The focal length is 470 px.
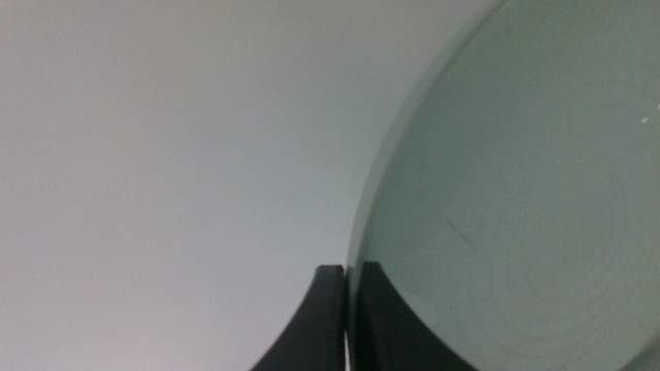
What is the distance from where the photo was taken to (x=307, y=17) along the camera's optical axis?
0.636 ft

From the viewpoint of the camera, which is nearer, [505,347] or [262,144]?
[505,347]

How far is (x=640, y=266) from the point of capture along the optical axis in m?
0.151

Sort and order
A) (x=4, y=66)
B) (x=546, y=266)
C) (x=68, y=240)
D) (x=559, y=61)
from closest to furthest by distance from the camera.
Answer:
(x=559, y=61), (x=546, y=266), (x=4, y=66), (x=68, y=240)

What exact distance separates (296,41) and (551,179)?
0.388ft

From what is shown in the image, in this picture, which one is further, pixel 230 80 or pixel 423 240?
pixel 230 80

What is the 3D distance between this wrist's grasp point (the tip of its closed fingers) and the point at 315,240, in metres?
0.109

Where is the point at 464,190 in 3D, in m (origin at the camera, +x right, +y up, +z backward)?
(0.034, -0.001, -0.122)

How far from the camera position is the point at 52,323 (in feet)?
0.742

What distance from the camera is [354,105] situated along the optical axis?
0.207 meters

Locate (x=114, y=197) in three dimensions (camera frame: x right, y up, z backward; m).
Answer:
(-0.098, -0.004, -0.209)

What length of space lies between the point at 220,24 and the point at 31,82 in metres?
0.082

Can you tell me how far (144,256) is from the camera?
0.219m

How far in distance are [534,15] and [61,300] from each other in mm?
230

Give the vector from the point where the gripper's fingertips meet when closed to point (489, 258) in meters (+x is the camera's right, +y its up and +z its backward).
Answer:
(0.040, 0.009, -0.013)

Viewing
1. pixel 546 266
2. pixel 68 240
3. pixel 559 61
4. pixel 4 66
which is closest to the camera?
pixel 559 61

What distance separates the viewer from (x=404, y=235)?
0.123 meters

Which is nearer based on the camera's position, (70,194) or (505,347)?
(505,347)

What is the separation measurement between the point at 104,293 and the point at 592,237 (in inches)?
8.15

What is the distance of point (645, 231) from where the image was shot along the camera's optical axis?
14.5 centimetres

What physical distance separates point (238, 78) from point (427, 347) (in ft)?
0.502

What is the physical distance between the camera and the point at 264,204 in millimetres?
217

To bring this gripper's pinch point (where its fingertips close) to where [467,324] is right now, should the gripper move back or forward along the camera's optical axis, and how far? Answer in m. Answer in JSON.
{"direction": "forward", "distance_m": 0.020}

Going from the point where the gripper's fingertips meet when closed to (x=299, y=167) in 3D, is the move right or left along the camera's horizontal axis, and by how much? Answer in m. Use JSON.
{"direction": "left", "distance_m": 0.020}

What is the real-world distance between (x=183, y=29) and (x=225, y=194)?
0.072m

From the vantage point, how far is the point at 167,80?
19.8 cm

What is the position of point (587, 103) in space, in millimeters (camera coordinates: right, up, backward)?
(66, 22, -122)
